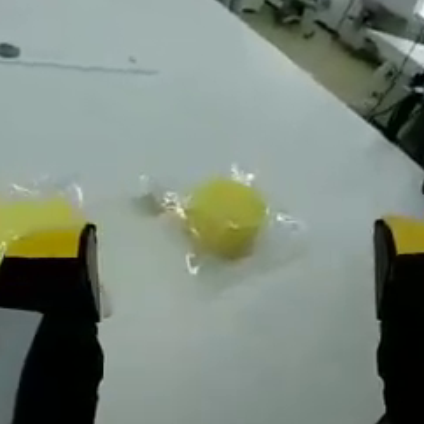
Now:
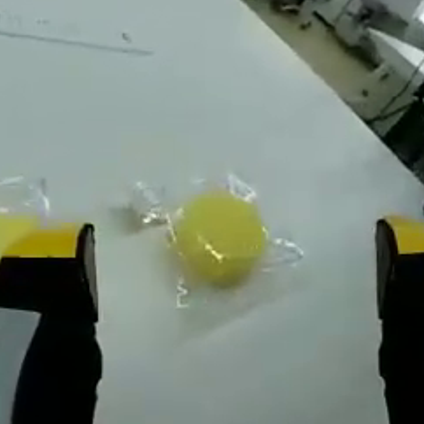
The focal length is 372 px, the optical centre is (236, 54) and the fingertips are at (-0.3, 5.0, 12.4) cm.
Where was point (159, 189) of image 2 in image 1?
[170, 178]
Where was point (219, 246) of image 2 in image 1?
[224, 219]
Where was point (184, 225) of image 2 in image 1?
[193, 208]
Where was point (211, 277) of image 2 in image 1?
[219, 250]
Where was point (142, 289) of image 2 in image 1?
[160, 263]
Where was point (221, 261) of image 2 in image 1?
[230, 234]
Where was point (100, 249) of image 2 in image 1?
[111, 241]
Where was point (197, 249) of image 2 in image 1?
[206, 227]
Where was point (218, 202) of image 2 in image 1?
[221, 186]
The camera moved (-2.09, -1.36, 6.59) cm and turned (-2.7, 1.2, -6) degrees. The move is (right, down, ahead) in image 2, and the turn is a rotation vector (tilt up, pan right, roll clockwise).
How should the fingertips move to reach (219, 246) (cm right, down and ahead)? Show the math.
Match in image 1: (224, 219)
Lens distortion: too large to triangulate
Depth by eye ≈ 25.9 cm
Right of the camera ≈ -1.3 cm
Down from the camera ≈ 14.7 cm
Offset = (right, down, depth) - fingertips = (-1.3, 14.7, 25.9) - (-0.3, 5.0, 12.4) = (-1.0, 9.7, 13.5) cm
Between the fingers? no
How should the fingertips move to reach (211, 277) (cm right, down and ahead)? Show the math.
Match in image 1: (219, 250)
Lens distortion: too large to triangulate
Depth by eye ≈ 26.2 cm
Right of the camera ≈ -2.1 cm
Down from the camera ≈ 18.1 cm
Offset = (right, down, depth) - fingertips = (-2.1, 18.1, 26.2) - (-0.3, 5.0, 12.4) = (-1.8, 13.1, 13.8) cm
Between the fingers? no
